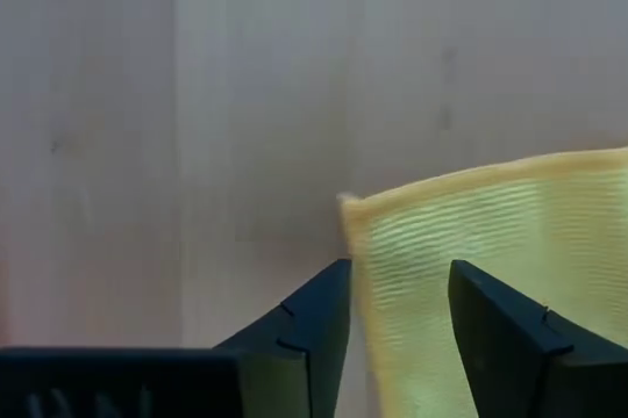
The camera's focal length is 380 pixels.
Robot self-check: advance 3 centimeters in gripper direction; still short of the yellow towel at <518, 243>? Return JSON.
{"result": false}
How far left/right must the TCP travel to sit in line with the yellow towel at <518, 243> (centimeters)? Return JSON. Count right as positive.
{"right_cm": 3.7}
